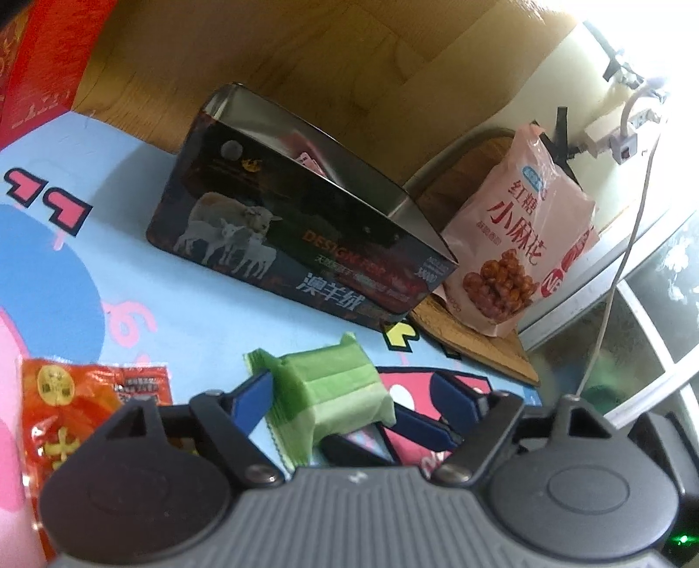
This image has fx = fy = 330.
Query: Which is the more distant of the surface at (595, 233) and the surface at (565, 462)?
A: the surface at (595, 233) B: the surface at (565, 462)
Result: A
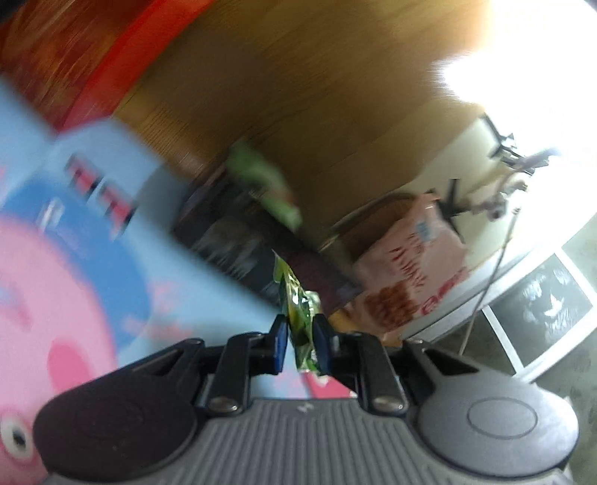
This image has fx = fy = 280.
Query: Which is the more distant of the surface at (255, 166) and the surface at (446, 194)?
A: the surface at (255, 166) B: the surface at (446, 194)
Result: B
